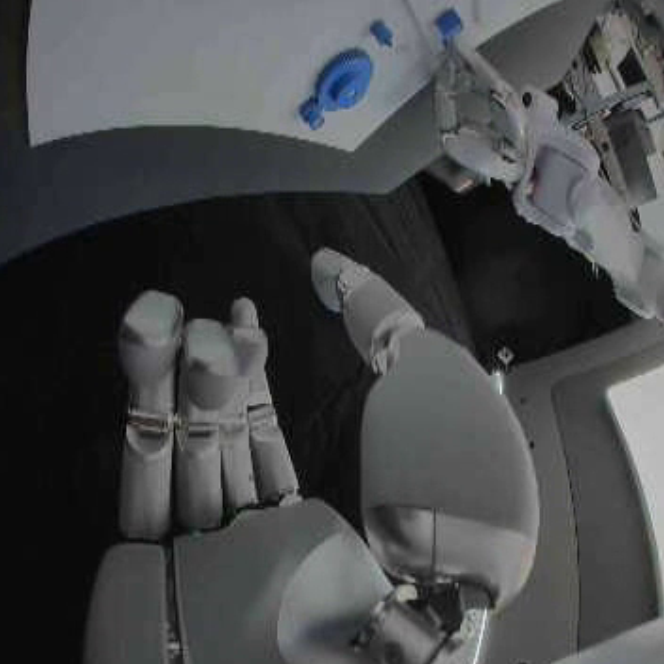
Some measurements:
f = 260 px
depth separation pixel <321, 83> to pixel <310, 182> ... 21 cm.
3D dist the gear at <340, 87> to pixel <374, 176> ... 38 cm.
distance camera to the gear at <340, 87> ... 20 cm.
proximity winner pixel <293, 119> vs pixel <374, 176> ... Pixel <293, 119>.
pixel <261, 151> depth from viewpoint ... 25 cm.
pixel <338, 168> camera range ... 41 cm.
pixel <131, 106> depth ... 11 cm.
estimated 3D distance, pixel <293, 119> to pixel <131, 106> ... 16 cm.
